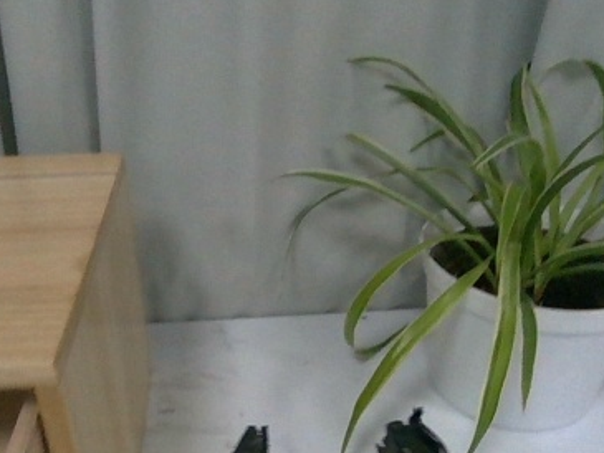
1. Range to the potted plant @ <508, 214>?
480 mm
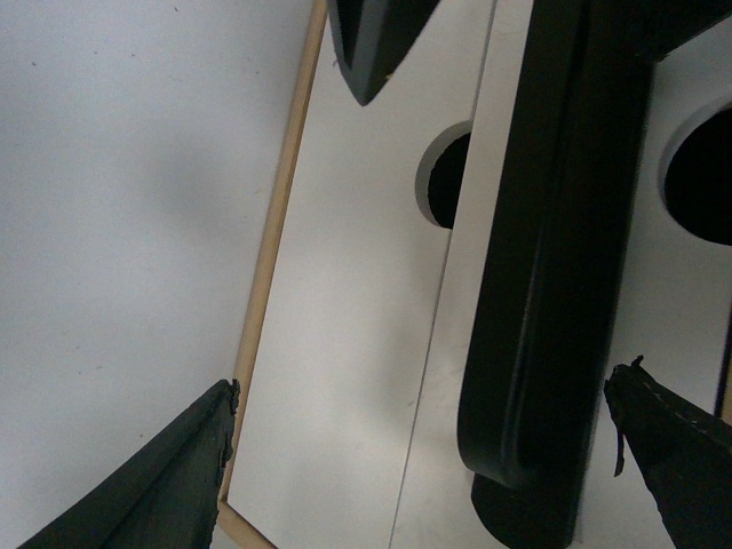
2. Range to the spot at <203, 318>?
238 mm
